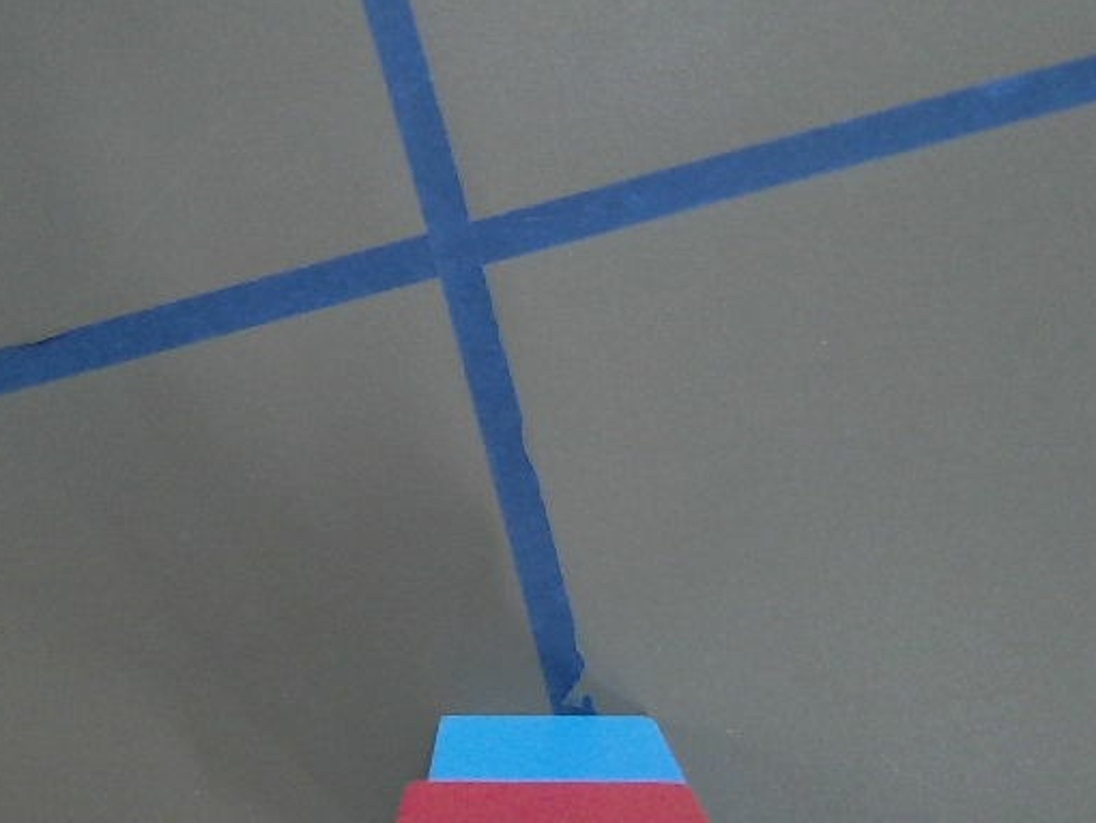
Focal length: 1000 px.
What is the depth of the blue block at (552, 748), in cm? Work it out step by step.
Physical span ~ 4.8 cm
Edges: (435, 748), (669, 748)
Span in the image = 669 - 435 = 234 px
Distance from the camera = focal length * physical span / span in the image = 1000 * 4.8 / 234 = 20.5 cm
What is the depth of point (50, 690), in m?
0.229
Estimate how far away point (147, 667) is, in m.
0.229
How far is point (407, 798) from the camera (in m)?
0.165
